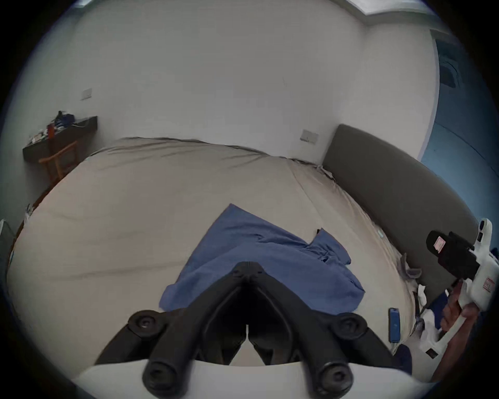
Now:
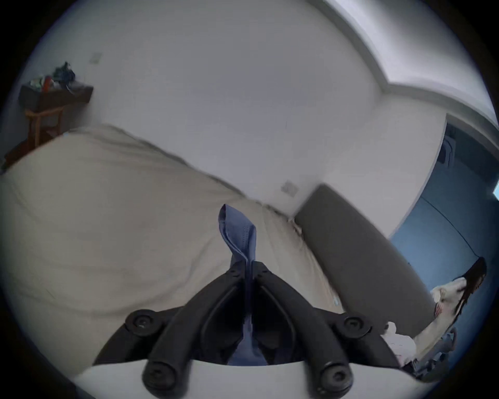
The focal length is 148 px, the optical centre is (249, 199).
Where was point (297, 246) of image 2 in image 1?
[331, 188]
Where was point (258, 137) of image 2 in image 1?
[261, 96]
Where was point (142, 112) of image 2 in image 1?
[148, 114]
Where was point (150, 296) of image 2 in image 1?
[190, 245]
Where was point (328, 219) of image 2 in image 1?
[354, 156]
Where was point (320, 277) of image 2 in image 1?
[360, 213]
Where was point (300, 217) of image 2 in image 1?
[328, 161]
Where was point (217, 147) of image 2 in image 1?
[226, 118]
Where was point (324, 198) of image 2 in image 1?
[346, 137]
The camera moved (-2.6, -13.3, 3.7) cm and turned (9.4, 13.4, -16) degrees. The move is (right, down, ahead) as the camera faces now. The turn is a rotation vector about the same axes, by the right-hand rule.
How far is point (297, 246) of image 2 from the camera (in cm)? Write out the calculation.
Same point in image 1: (331, 188)
Lens distortion: too large to triangulate
Depth ≈ 107.8 cm
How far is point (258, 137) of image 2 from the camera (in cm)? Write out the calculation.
Same point in image 1: (261, 96)
Lens distortion: too large to triangulate
Depth ≈ 105.0 cm
